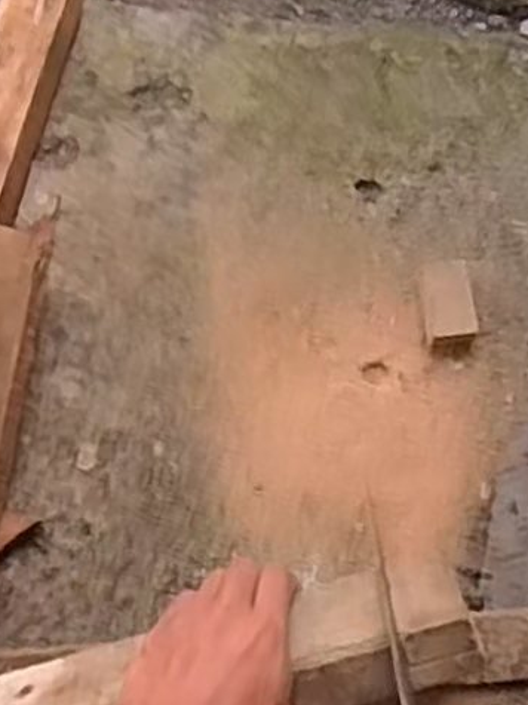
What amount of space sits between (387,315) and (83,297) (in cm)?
24.8

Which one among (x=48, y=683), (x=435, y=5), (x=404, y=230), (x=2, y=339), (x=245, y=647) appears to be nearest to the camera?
(x=245, y=647)

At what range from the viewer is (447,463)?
0.766 m

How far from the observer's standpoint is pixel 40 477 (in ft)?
2.548

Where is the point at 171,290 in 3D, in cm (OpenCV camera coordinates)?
(-7.5, -5.1, 81.8)

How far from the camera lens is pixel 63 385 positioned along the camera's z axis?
79.8cm

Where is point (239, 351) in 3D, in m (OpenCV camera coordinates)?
(-0.019, -0.001, 0.796)

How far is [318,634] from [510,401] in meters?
0.298

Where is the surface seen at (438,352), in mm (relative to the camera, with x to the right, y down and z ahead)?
(137, 0, 787)

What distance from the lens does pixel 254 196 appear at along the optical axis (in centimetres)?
83.4

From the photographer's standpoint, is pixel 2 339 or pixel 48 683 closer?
pixel 48 683

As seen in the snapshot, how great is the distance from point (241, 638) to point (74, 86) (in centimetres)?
54.4

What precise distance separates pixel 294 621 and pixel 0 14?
0.589 m

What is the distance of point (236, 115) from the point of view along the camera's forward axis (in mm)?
860

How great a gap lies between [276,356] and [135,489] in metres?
0.150

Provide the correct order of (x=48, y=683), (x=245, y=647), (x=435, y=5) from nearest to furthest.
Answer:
(x=245, y=647), (x=48, y=683), (x=435, y=5)

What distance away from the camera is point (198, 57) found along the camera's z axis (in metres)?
0.881

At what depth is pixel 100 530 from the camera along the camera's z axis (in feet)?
2.506

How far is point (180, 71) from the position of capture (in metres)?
0.878

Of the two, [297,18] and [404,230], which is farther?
[297,18]

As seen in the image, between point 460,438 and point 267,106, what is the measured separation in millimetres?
327

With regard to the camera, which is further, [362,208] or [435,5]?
[435,5]

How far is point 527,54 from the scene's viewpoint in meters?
0.877
